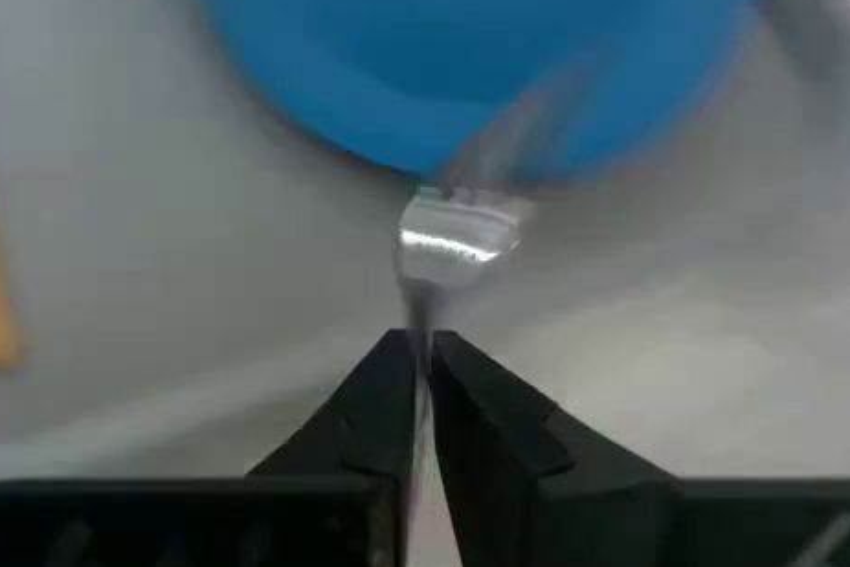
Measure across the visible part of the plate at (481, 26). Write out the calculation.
True size: about 21.4 cm
Edge pixels: (224, 47), (733, 47)
Apparent size = 733 - 224 = 509 px
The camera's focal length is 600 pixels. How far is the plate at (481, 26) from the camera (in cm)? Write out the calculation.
Distance from the camera = focal length * true size / apparent size = 600 * 21.4 / 509 = 25.2 cm
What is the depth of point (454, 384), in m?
0.083
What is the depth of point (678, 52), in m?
0.246
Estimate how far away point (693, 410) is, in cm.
23.2
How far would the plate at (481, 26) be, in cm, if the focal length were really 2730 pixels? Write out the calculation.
Distance from the camera = focal length * true size / apparent size = 2730 * 21.4 / 509 = 114.8 cm
